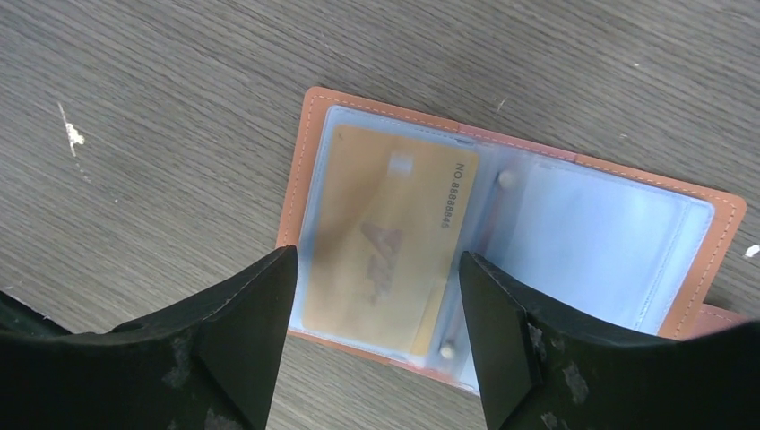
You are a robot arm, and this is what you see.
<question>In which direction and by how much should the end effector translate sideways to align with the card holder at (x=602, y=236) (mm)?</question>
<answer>82 to the right</answer>
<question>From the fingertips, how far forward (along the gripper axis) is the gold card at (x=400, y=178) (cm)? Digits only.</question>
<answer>2.3</answer>
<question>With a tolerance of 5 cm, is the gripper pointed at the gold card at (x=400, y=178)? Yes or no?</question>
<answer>Yes.</answer>
